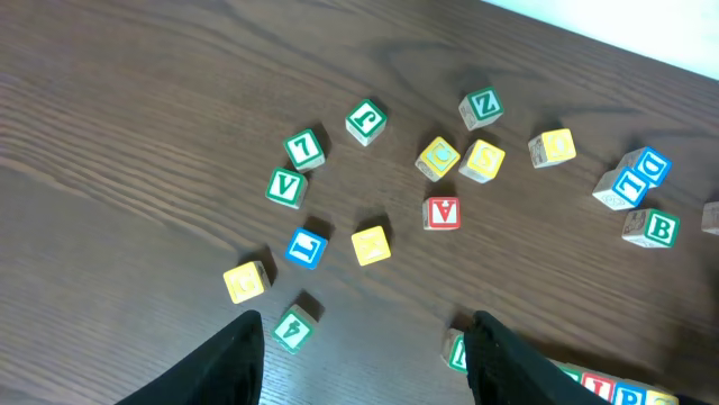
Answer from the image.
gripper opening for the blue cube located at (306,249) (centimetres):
3
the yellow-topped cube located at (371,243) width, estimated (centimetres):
3
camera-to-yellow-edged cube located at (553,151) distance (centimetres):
36
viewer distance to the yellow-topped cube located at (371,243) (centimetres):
34
